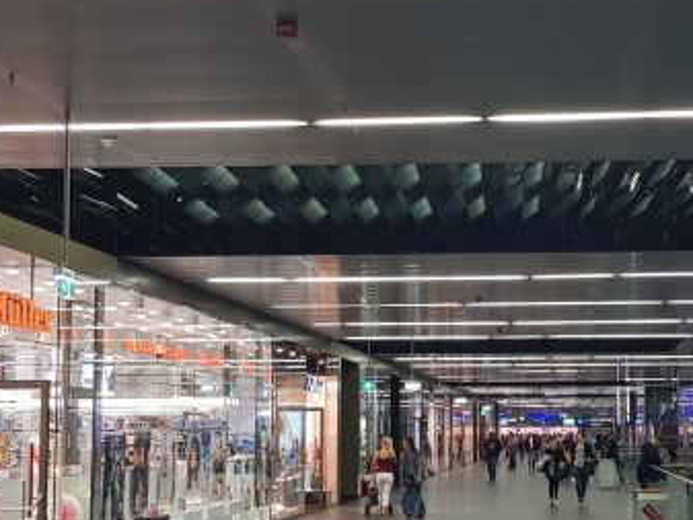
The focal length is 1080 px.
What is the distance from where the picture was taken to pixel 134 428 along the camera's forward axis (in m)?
14.5

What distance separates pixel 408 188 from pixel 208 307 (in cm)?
550

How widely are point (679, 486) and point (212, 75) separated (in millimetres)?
9007

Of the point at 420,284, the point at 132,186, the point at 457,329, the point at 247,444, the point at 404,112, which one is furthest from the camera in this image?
the point at 457,329

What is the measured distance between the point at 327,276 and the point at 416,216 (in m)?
2.12

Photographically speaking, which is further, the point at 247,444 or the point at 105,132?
the point at 247,444

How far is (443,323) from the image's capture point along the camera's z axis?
71.9ft

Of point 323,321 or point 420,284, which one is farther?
point 323,321

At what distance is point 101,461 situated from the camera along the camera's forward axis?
13.6 m

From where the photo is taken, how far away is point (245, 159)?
931cm

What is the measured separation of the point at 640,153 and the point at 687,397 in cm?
2401

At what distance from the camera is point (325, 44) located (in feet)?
21.1

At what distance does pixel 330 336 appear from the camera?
82.1 feet

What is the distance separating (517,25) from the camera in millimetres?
5966

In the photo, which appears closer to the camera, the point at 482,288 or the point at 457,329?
the point at 482,288

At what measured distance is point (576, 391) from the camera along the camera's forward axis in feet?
192

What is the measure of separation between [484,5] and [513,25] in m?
0.34

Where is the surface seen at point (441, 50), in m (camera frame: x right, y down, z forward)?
(0.57, -1.23, 6.44)

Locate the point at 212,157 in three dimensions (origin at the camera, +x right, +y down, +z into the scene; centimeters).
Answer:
(-109, -85, 927)

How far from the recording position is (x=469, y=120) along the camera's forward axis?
787 cm

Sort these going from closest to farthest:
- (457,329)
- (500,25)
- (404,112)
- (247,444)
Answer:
(500,25) → (404,112) → (247,444) → (457,329)

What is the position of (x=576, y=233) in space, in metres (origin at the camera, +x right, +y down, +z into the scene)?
(2.75, -0.33, 12.72)

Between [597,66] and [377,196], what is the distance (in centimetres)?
668
